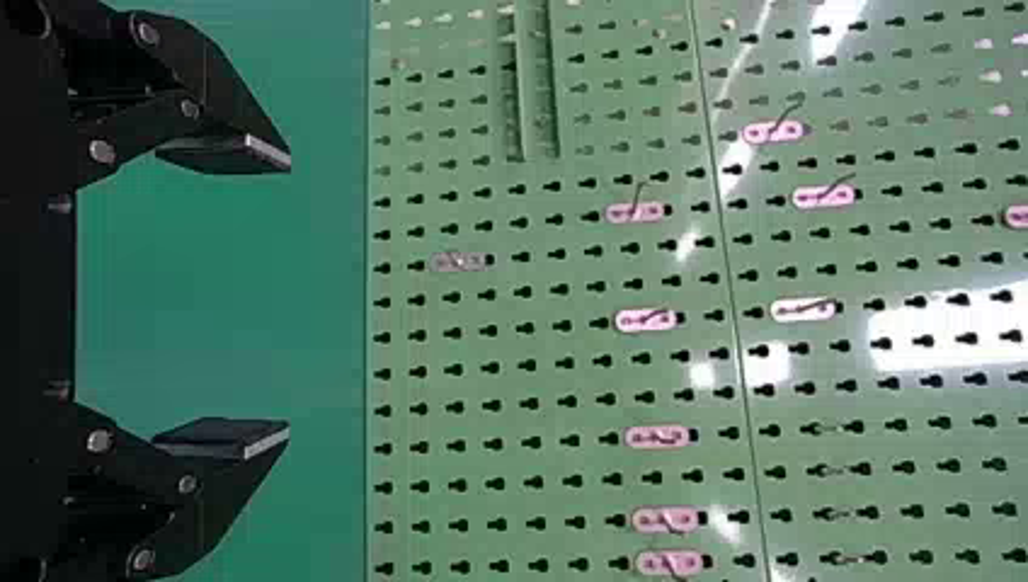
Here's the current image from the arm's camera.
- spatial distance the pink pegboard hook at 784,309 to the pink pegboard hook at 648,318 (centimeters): 17.4
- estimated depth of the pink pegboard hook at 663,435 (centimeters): 66.6
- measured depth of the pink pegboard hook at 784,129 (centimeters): 72.5
